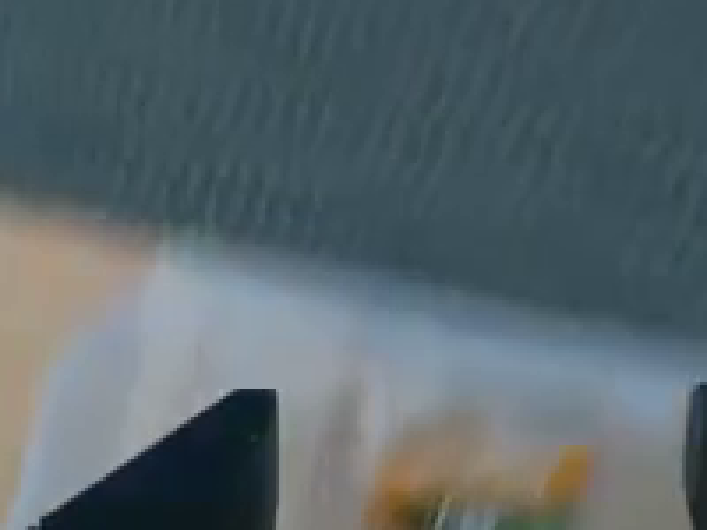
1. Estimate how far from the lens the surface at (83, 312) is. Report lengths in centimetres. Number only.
24.5
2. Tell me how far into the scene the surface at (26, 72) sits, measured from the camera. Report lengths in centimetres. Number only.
25.5
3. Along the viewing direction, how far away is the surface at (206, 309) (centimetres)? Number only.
24.0
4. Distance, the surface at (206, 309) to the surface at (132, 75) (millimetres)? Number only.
55
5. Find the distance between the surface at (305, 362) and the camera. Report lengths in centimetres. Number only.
23.5
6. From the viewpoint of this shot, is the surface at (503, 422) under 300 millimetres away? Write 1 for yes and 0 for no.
1
